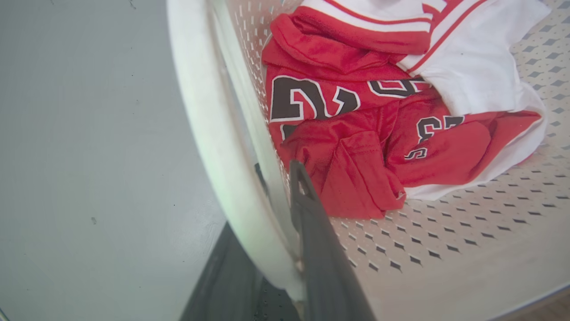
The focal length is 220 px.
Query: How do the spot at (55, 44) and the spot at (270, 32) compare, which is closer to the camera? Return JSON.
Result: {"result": "spot at (270, 32)"}
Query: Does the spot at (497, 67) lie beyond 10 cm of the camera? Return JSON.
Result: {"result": true}
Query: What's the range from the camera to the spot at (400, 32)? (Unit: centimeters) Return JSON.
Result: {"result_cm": 18.1}
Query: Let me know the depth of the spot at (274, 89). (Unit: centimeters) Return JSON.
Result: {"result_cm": 20.9}
